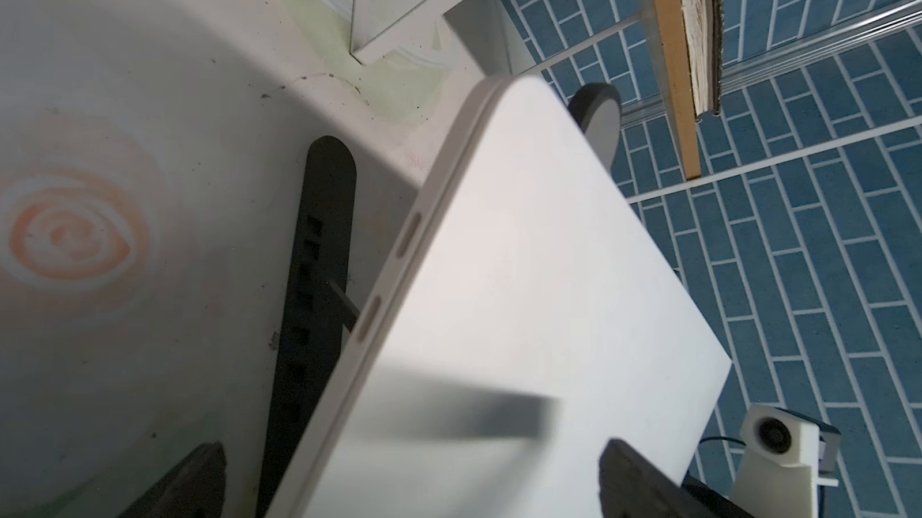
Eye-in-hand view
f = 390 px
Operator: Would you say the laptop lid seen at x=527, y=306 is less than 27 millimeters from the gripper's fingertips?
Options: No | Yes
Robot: No
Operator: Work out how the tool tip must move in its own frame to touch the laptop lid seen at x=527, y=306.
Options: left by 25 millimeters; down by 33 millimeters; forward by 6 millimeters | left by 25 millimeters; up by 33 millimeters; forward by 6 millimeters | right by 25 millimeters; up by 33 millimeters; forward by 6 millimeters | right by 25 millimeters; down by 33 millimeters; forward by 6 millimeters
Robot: right by 25 millimeters; up by 33 millimeters; forward by 6 millimeters
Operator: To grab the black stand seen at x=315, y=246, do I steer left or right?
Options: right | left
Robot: left
